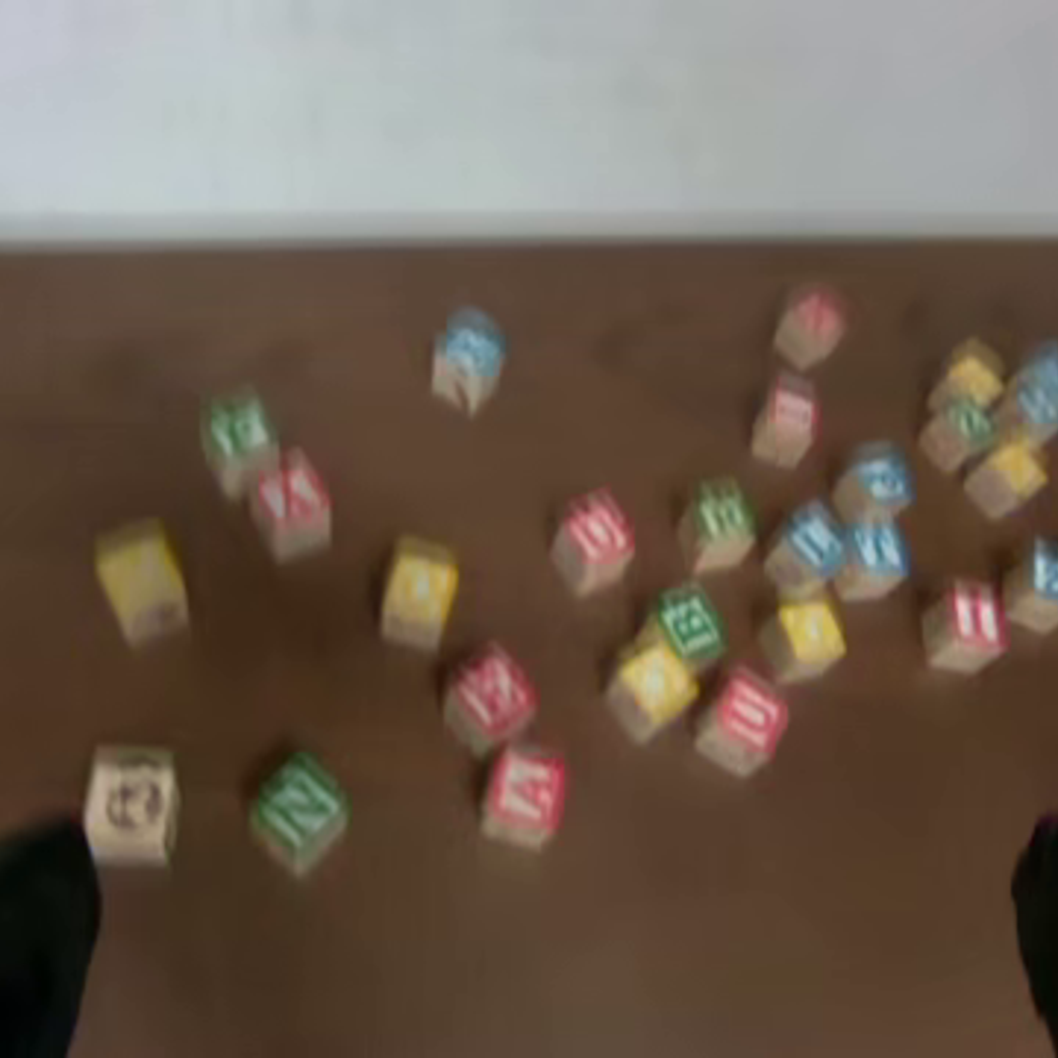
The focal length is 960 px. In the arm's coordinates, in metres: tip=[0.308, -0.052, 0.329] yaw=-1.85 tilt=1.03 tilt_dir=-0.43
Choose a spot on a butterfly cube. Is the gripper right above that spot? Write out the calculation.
Butterfly cube: pixel (133, 797)
Spot straight below the gripper: (340, 1048)
Error right in the image ≈ -0.093 m
Error up in the image ≈ 0.085 m
Image right, in the arm's axes = (cos(yaw), sin(yaw)) = (cos(-1.85), sin(-1.85)) = (-0.276, -0.961)
Image up, in the arm's axes = (-sin(yaw), cos(yaw)) = (0.961, -0.276)
Move = error right × image right + error up × image up = -0.093 × (-0.276, -0.961) + 0.085 × (0.961, -0.276) = (0.107, 0.066) m
New position = tip + move = (0.308, -0.052) + (0.107, 0.066) = (0.415, 0.014) m
Distance to move = √(0.107² + 0.066²) = 0.126 m
Lined up (within 0.02 m)? 0.126 ≥ 0.02, so no
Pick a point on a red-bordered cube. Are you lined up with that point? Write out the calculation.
Red-bordered cube: pixel (524, 803)
Spot straight below the gripper: (340, 1048)
Error right in the image ≈ 0.066 m
Error up in the image ≈ 0.094 m
Image right, in the arm's axes = (cos(yaw), sin(yaw)) = (cos(-1.85), sin(-1.85)) = (-0.276, -0.961)
Image up, in the arm's axes = (-sin(yaw), cos(yaw)) = (0.961, -0.276)
Move = error right × image right + error up × image up = 0.066 × (-0.276, -0.961) + 0.094 × (0.961, -0.276) = (0.072, -0.089) m
New position = tip + move = (0.308, -0.052) + (0.072, -0.089) = (0.380, -0.141) m
Distance to move = √(0.072² + (-0.089)²) = 0.114 m
Lined up (within 0.02 m)? 0.114 ≥ 0.02, so no
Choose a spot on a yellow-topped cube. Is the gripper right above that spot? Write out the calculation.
Yellow-topped cube: pixel (418, 589)
Spot straight below the gripper: (340, 1048)
Error right in the image ≈ 0.013 m
Error up in the image ≈ 0.191 m
Image right, in the arm's axes = (cos(yaw), sin(yaw)) = (cos(-1.85), sin(-1.85)) = (-0.276, -0.961)
Image up, in the arm's axes = (-sin(yaw), cos(yaw)) = (0.961, -0.276)
Move = error right × image right + error up × image up = 0.013 × (-0.276, -0.961) + 0.191 × (0.961, -0.276) = (0.180, -0.065) m
New position = tip + move = (0.308, -0.052) + (0.180, -0.065) = (0.488, -0.117) m
Distance to move = √(0.180² + (-0.065)²) = 0.191 m
Lined up (within 0.02 m)? 0.191 ≥ 0.02, so no
